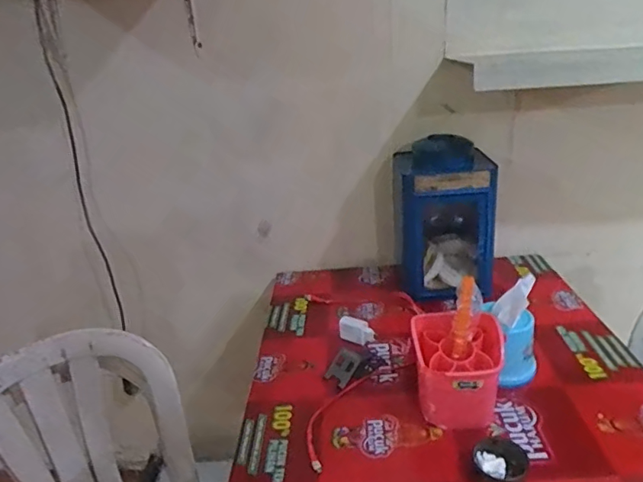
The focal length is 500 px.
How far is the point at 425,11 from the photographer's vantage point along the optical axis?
134.7 cm

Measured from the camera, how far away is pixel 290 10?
137.3 centimetres

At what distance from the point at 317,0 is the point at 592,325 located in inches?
43.14

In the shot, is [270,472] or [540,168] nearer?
[270,472]

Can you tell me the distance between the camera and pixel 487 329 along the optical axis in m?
0.92

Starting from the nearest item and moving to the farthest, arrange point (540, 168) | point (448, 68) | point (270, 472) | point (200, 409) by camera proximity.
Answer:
point (270, 472) → point (448, 68) → point (540, 168) → point (200, 409)

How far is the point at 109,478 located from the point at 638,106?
5.612 feet

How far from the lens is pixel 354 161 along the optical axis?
152.0 cm

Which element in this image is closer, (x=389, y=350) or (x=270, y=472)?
(x=270, y=472)

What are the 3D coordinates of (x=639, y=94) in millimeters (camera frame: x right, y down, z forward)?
(908, -417, 1405)

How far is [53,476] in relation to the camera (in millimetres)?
1141

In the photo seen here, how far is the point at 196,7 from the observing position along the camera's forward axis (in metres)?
1.37

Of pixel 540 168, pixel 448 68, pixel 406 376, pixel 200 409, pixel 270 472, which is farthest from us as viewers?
pixel 200 409

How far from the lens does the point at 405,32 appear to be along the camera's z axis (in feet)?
4.51

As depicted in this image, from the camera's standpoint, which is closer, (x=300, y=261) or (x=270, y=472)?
(x=270, y=472)

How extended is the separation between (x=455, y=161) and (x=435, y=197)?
0.13m

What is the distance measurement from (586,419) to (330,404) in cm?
48.2

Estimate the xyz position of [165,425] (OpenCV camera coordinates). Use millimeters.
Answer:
(-349, 416, 1136)

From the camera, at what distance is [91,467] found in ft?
3.85

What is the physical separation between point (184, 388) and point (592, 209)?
1.50 metres

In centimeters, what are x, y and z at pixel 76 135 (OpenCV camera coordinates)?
(-71.8, -31.0, 149.2)

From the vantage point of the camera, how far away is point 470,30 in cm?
137.3

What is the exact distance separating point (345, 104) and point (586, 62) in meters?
0.65
